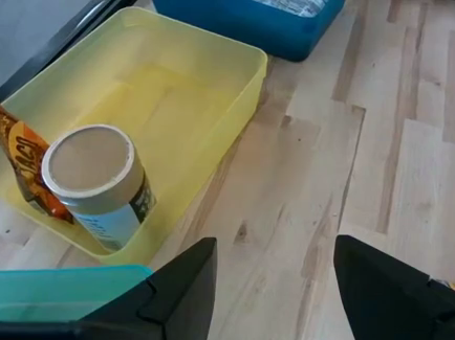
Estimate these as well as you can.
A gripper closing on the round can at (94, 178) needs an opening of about 2.2 inches.
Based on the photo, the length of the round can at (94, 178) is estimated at 3.1 inches.
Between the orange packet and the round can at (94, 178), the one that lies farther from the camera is the orange packet.
